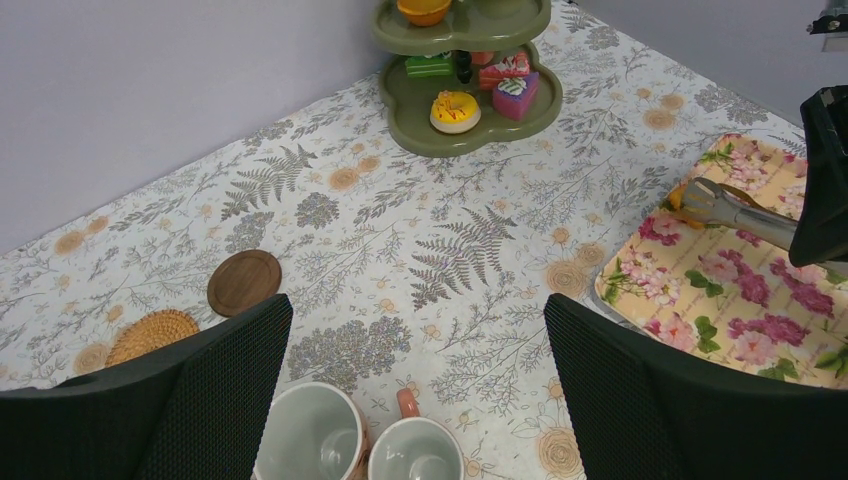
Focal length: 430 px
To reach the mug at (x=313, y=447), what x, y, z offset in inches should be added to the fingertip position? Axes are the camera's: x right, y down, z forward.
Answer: (-3.8, 6.2, 8.9)
